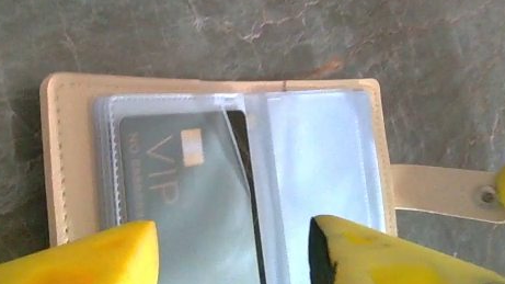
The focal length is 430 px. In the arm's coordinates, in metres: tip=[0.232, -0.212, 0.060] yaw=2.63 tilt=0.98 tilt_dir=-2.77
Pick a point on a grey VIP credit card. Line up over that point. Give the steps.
Grey VIP credit card: pixel (186, 167)
Going straight down, the gripper lands at: (120, 225)
Offset right in the picture: about 0.014 m
Offset up in the picture: about 0.017 m
Picture right, in the arm's axes = (cos(yaw), sin(yaw)) = (cos(2.63), sin(2.63)) = (-0.872, 0.490)
Picture up, in the arm's axes = (-sin(yaw), cos(yaw)) = (-0.490, -0.872)
Move = offset right * picture right + offset up * picture up = 0.014 * (-0.872, 0.490) + 0.017 * (-0.490, -0.872) = (-0.021, -0.008) m
Target = tip + move = (0.232, -0.212) + (-0.021, -0.008) = (0.211, -0.220) m
Distance to move = sqrt((-0.021)^2 + (-0.008)^2) = 0.022 m
Already lined up (within 0.02 m)? 0.022 >= 0.02, so no
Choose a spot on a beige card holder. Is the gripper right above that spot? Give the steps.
Beige card holder: pixel (462, 193)
Going straight down, the gripper lands at: (120, 225)
Offset right in the picture: about 0.151 m
Offset up in the picture: about 0.007 m
Picture right, in the arm's axes = (cos(yaw), sin(yaw)) = (cos(2.63), sin(2.63)) = (-0.872, 0.490)
Picture up, in the arm's axes = (-sin(yaw), cos(yaw)) = (-0.490, -0.872)
Move = offset right * picture right + offset up * picture up = 0.151 * (-0.872, 0.490) + 0.007 * (-0.490, -0.872) = (-0.135, 0.068) m
Target = tip + move = (0.232, -0.212) + (-0.135, 0.068) = (0.097, -0.144) m
Distance to move = sqrt((-0.135)^2 + 0.068^2) = 0.151 m
Lined up (within 0.02 m)? 0.151 >= 0.02, so no
